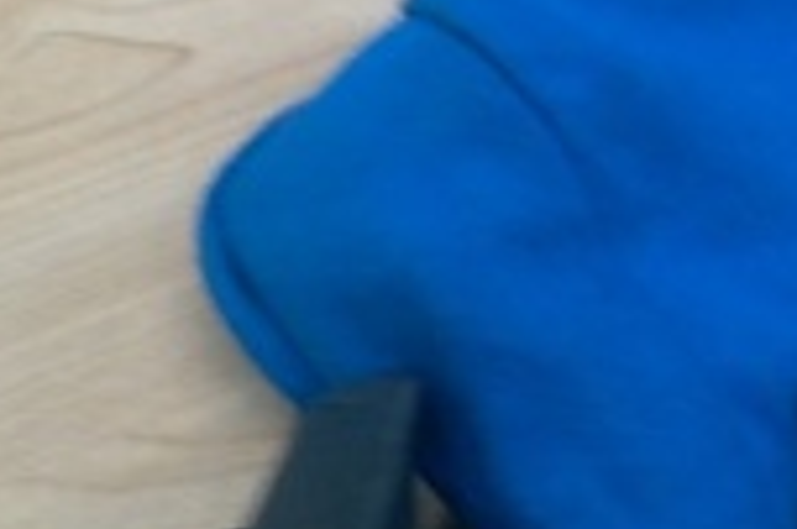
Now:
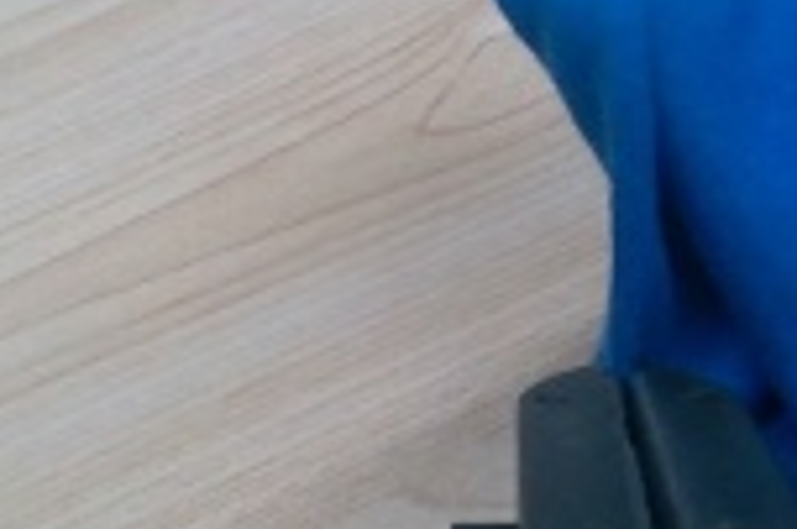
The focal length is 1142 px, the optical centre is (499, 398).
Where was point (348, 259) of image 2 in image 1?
out of view
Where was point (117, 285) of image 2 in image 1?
out of view
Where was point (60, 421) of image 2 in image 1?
out of view
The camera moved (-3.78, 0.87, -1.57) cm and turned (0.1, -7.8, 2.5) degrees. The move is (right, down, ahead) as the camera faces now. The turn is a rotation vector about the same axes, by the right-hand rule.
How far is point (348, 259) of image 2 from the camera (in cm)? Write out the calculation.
In image 1: out of view, so can't triangulate
Estimated depth ≈ 15.2 cm
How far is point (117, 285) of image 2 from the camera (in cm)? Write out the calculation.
In image 1: out of view, so can't triangulate
Estimated depth ≈ 15.4 cm
